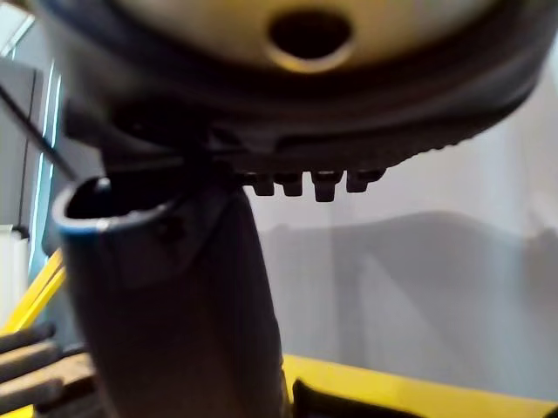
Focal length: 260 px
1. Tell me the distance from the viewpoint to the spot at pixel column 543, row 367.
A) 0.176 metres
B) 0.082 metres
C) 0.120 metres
A
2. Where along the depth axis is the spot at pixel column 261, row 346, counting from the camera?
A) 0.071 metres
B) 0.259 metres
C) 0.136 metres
A
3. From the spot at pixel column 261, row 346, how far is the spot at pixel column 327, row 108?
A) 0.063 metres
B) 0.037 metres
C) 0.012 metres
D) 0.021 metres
A
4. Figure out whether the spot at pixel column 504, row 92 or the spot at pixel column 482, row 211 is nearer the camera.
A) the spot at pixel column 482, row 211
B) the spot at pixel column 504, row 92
B
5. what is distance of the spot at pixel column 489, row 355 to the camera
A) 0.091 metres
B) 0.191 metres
B
